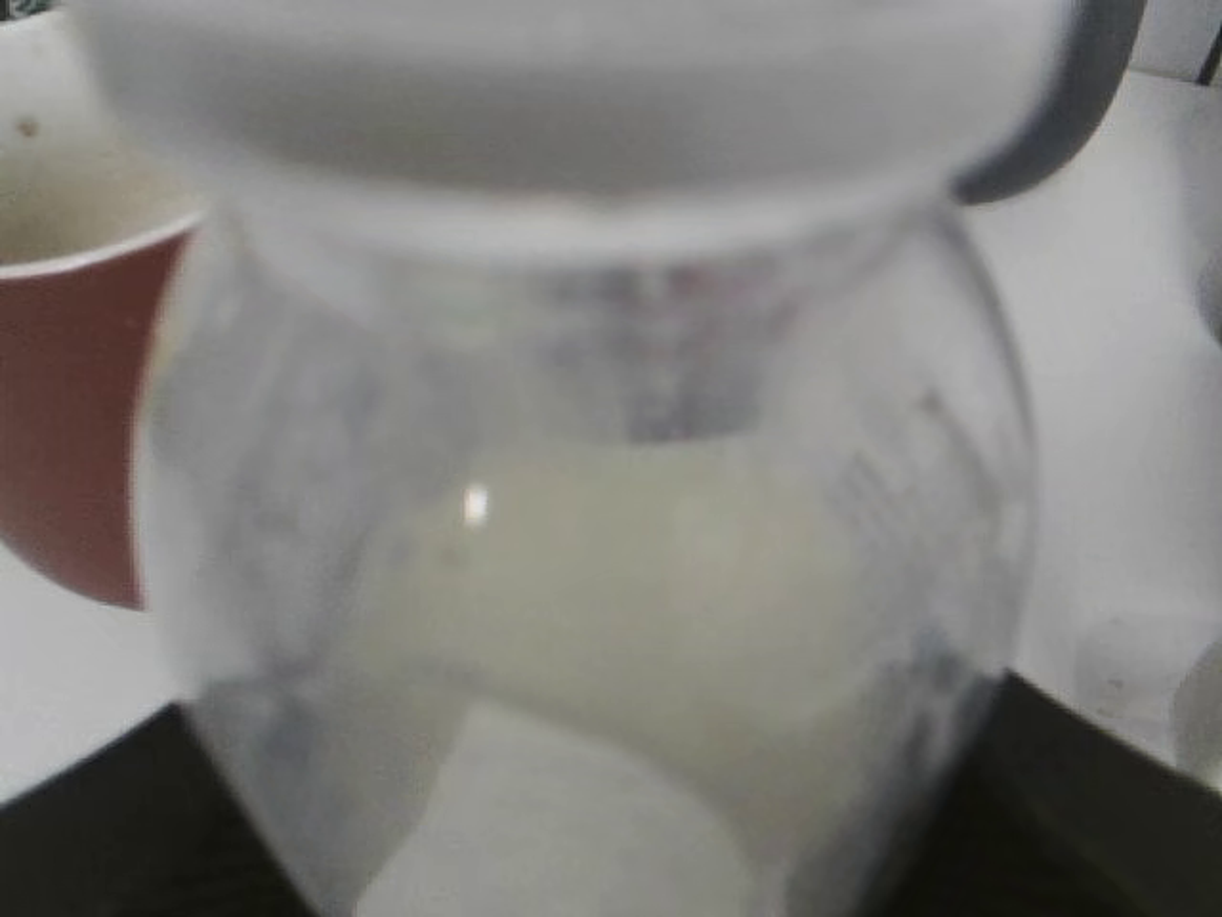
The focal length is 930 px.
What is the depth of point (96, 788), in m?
0.069
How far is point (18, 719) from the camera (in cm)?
16.2
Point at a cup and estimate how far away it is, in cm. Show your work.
Pixel: (96, 220)
Opposite edges: (100, 102), (100, 598)
Apparent span = 598 - 102 = 496 px
True span: about 8.9 cm
Distance = focal length * true span / apparent span = 930 * 8.9 / 496 = 16.7 cm
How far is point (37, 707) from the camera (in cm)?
16.3
